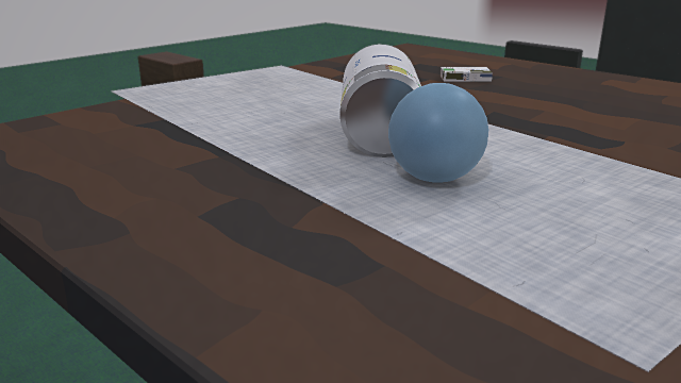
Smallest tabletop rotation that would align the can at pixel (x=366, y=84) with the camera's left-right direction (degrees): 88 degrees
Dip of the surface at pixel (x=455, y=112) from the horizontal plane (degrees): 50 degrees
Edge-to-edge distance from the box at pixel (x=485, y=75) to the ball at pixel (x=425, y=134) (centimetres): 27.3cm
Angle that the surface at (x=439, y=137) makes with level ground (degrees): 77 degrees
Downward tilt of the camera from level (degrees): 23 degrees
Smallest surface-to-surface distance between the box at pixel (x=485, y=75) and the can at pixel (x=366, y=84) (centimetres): 15.1cm
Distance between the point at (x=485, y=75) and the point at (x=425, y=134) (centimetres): 35.0cm
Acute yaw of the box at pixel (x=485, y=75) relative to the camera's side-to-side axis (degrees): 1 degree
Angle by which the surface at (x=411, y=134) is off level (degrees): 78 degrees
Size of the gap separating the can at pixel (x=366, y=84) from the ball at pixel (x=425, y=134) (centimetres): 0.6cm
